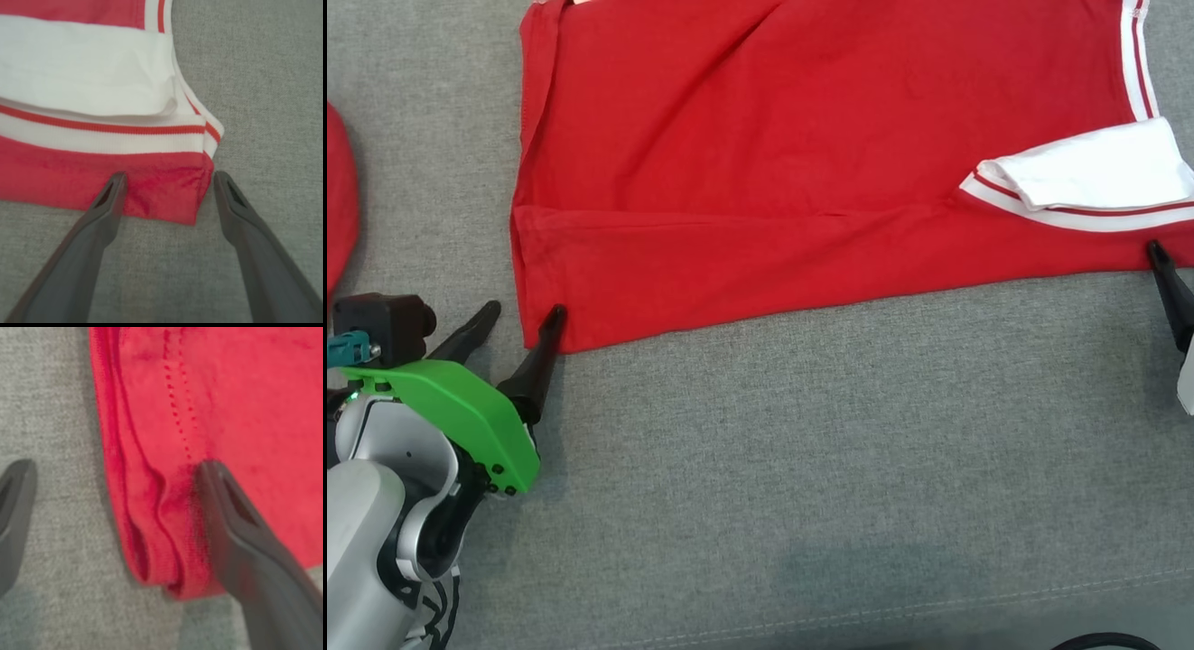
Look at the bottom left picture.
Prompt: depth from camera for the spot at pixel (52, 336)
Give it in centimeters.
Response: The spot at pixel (52, 336) sits about 9.7cm away.

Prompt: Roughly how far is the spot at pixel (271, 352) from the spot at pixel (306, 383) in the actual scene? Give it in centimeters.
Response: 1.4cm

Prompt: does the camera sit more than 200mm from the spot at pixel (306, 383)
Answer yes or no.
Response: No

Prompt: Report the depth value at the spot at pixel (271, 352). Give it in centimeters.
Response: Somewhere near 11.9cm.

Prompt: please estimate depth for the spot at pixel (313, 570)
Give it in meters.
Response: Approximately 0.114m.

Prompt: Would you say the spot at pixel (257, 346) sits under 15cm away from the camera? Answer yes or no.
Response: Yes

